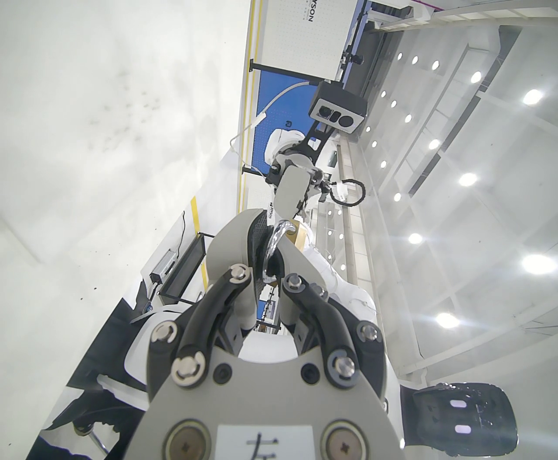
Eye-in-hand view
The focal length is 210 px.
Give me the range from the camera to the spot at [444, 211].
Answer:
About 5.59 m.
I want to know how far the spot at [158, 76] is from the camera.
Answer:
About 0.25 m.
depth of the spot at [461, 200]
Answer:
About 5.19 m.
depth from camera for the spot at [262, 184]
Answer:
About 3.70 m.
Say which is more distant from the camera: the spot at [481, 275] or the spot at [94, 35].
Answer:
The spot at [481, 275].
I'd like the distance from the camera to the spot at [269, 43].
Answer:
About 2.38 m.
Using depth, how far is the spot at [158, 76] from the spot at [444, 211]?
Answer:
About 7.28 m.
